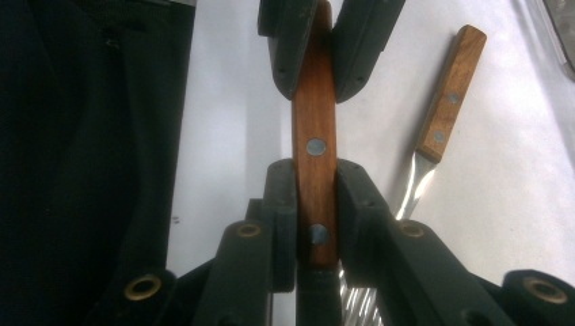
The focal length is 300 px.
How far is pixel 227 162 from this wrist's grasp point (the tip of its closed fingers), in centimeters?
3.9

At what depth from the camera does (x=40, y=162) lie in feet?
0.459

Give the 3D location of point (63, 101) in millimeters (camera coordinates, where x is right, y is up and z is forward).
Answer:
(-122, 34, 159)

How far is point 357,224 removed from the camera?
0.068m

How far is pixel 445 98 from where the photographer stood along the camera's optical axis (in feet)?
0.487

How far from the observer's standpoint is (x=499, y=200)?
0.151 meters

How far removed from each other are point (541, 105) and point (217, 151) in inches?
7.61

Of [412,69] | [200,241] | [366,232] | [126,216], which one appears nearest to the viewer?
[366,232]

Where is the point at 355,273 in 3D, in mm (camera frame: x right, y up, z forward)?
(17, -27, 72)

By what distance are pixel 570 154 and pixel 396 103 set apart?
0.110 metres

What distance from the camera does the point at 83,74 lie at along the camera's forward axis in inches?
6.80

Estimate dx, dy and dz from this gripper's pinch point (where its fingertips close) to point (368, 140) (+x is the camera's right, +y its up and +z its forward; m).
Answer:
(0.031, 0.018, 0.033)

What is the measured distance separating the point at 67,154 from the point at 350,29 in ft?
0.493

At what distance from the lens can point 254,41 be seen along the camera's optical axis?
0.149 meters

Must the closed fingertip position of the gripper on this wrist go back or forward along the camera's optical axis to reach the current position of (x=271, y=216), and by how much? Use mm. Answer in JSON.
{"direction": "back", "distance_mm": 43}

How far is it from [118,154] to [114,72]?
0.062 meters

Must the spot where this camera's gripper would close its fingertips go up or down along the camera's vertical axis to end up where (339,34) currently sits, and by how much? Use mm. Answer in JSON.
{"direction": "up", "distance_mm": 44}

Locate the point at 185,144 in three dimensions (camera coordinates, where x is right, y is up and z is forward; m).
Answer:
(-0.044, 0.008, 0.126)

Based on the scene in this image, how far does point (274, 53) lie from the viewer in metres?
0.082

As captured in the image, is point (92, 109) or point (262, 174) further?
point (92, 109)

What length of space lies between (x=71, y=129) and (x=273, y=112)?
0.361ft

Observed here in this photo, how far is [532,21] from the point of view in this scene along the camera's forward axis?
19.9 centimetres

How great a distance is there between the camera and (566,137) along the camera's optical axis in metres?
0.173

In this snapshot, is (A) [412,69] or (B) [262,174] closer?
(B) [262,174]

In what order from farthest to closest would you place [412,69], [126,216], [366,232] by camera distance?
[412,69], [126,216], [366,232]

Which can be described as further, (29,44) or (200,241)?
(29,44)

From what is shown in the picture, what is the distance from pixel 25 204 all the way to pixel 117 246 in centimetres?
4.2
